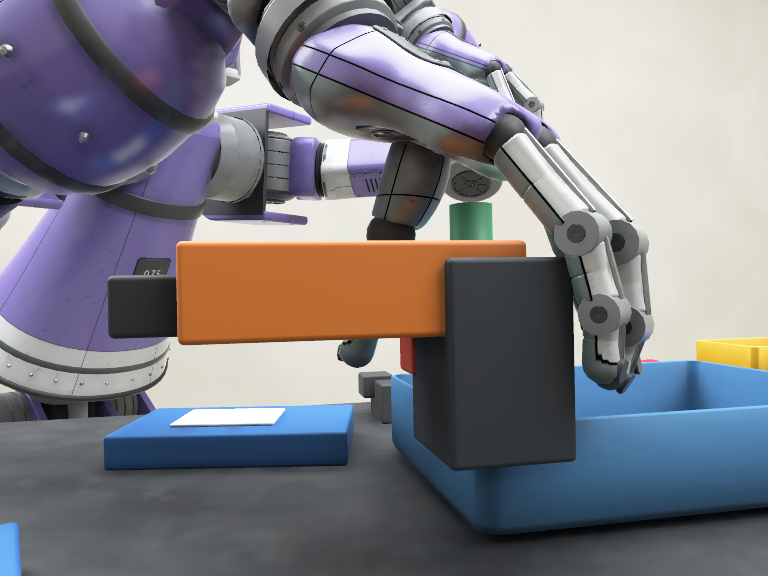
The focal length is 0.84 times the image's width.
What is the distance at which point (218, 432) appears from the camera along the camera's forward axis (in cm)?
37.5

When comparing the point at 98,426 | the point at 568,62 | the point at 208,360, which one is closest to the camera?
the point at 98,426

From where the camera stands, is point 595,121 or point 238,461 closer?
point 238,461

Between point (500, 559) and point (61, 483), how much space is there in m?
0.242

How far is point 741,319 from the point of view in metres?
1.879

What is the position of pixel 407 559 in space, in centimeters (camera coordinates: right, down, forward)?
(0.9, 10.1, 24.2)

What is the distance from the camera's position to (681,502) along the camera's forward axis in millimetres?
267

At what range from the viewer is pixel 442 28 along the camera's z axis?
2.282 feet

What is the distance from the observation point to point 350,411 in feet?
1.423

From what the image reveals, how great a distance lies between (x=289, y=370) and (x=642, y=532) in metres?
1.384

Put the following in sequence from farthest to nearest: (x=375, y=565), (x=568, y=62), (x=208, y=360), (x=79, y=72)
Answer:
(x=568, y=62) > (x=208, y=360) > (x=79, y=72) > (x=375, y=565)

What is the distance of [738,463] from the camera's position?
0.273m

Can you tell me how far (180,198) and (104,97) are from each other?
55.7 centimetres

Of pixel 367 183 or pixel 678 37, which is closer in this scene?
pixel 367 183

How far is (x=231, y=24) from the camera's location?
33.4 centimetres

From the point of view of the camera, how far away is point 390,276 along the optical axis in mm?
210

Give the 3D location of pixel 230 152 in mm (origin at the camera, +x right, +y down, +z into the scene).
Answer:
(-206, -181, 866)

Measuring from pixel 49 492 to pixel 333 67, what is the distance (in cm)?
25.7

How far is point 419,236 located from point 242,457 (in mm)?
1336

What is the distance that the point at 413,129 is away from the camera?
0.243 metres

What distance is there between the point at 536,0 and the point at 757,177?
0.832 metres

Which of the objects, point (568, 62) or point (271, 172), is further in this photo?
point (568, 62)

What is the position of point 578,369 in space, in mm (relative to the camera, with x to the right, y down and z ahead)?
(129, 54, 430)
